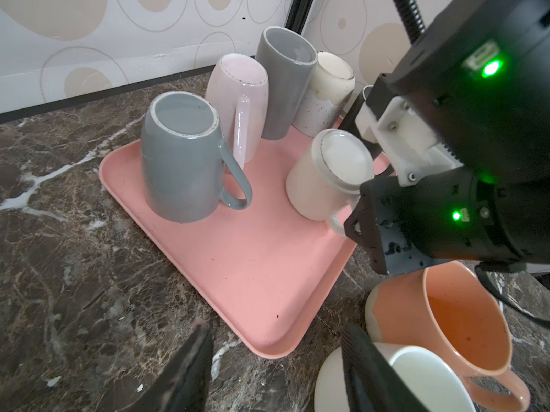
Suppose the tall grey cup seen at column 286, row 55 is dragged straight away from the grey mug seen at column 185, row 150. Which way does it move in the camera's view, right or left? right
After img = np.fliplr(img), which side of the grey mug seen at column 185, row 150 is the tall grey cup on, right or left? left
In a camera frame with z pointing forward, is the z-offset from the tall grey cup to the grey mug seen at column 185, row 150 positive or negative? negative
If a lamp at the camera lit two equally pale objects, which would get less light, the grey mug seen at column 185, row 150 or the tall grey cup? the tall grey cup
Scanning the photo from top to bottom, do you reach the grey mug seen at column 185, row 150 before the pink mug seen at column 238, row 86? no
